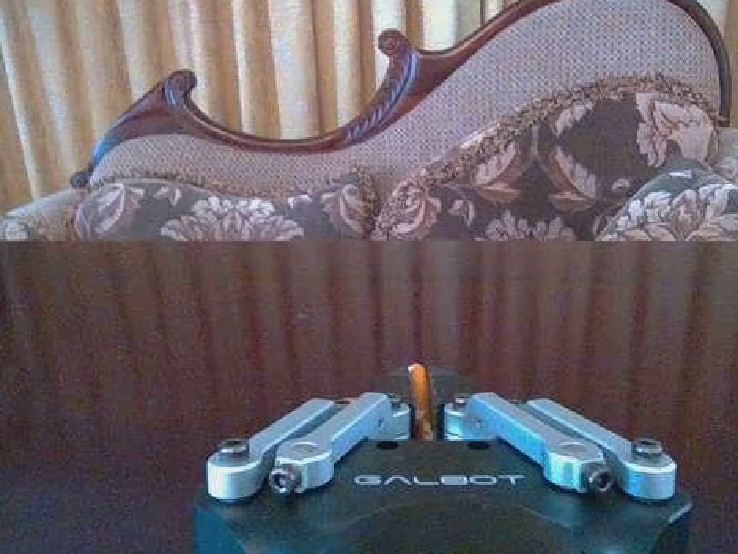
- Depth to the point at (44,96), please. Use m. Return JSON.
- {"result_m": 2.20}
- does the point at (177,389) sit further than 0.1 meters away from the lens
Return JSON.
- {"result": true}
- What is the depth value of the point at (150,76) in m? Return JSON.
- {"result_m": 2.12}
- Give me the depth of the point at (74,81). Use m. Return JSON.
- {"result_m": 2.18}
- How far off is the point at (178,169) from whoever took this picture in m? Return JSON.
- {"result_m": 1.53}
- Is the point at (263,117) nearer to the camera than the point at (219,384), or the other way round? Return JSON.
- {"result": "point at (219,384)"}
